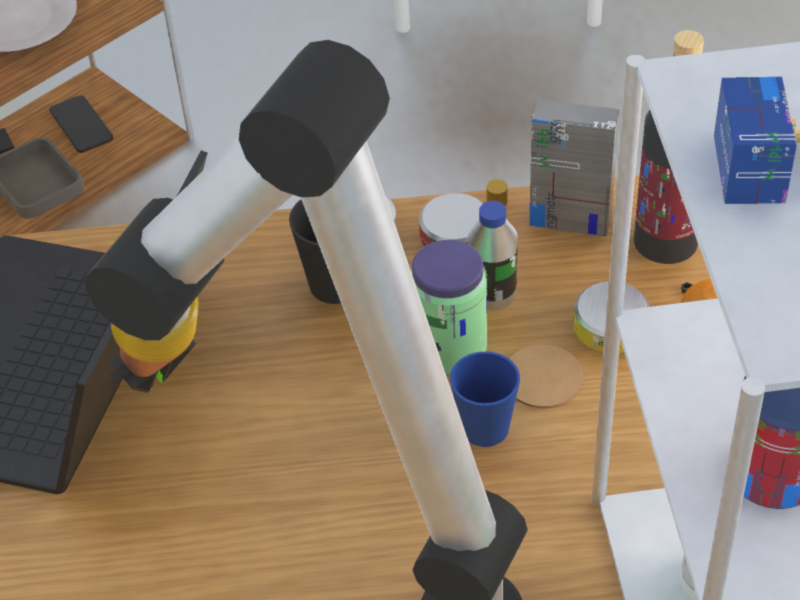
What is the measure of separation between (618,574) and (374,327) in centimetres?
48.9

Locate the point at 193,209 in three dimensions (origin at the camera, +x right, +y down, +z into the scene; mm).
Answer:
(-152, -67, 1157)

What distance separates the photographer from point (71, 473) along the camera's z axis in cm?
165.5

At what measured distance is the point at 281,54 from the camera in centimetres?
309.8

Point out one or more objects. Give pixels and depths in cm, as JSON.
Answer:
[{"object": "laptop", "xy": [52, 360], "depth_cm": 176.5}, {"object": "box", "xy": [572, 166], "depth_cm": 180.6}]

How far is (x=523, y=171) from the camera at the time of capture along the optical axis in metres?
2.842

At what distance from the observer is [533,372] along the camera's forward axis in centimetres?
173.5

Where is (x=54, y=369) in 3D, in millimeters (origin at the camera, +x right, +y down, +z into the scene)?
(-386, 78, 1756)

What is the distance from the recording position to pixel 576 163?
1.801m

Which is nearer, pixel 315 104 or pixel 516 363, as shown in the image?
pixel 315 104

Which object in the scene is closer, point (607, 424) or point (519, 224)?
point (607, 424)

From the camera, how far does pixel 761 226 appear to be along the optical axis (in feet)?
3.513

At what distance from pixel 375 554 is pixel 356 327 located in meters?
0.440

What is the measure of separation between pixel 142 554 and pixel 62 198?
1.335 metres

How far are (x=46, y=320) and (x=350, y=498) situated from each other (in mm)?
434

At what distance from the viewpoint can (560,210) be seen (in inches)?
73.31

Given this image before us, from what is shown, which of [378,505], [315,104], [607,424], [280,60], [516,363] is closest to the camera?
[315,104]

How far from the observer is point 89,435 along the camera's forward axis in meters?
1.676
